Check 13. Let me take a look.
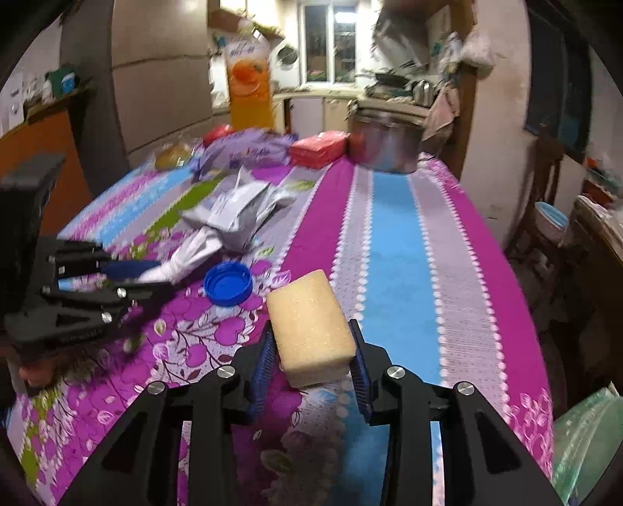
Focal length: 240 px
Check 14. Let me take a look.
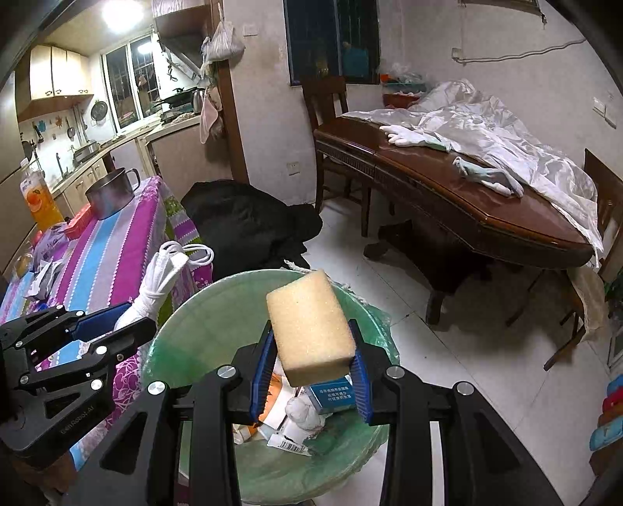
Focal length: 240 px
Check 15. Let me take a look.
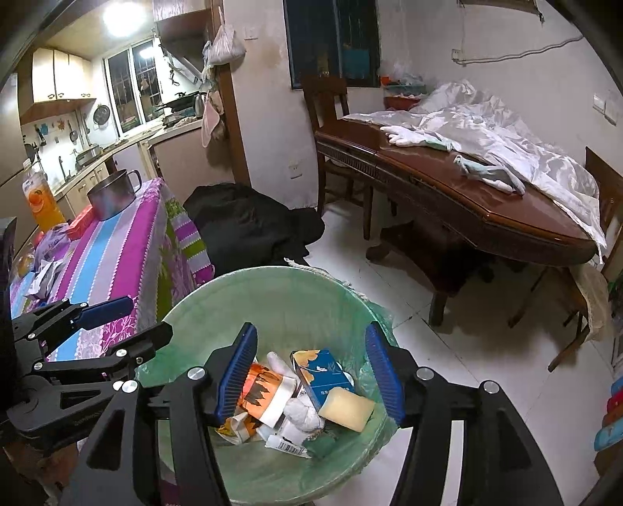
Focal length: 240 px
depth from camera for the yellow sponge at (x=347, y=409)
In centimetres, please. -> 17.6 centimetres
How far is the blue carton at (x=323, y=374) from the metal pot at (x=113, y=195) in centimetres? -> 62.2 centimetres
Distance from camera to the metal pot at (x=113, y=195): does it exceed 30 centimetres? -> yes
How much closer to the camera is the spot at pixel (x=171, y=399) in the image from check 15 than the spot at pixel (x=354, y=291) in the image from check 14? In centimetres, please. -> 108.4 centimetres
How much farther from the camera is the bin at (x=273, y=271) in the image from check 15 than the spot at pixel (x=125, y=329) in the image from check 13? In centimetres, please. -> 11.7 centimetres
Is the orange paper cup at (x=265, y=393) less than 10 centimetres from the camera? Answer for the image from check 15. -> no
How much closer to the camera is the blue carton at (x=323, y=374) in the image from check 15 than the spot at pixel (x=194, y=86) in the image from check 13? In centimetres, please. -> 49.0 centimetres
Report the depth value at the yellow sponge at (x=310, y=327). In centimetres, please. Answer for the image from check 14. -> 9.9 centimetres
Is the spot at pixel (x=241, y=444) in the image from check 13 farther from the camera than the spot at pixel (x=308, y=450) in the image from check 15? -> no
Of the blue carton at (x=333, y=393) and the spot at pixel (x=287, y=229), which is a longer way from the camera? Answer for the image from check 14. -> the spot at pixel (x=287, y=229)
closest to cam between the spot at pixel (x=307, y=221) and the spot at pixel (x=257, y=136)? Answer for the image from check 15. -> the spot at pixel (x=257, y=136)
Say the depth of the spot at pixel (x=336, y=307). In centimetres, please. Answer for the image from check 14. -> 10.5 centimetres
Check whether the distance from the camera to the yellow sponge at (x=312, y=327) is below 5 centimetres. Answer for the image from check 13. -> no
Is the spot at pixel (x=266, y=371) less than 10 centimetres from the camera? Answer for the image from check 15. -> no
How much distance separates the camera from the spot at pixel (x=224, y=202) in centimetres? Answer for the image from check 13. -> 20.5 centimetres
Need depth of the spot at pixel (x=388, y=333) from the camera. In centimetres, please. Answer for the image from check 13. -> 15.5 centimetres
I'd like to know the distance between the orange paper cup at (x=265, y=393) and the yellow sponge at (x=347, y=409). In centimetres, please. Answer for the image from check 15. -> 12.0 centimetres
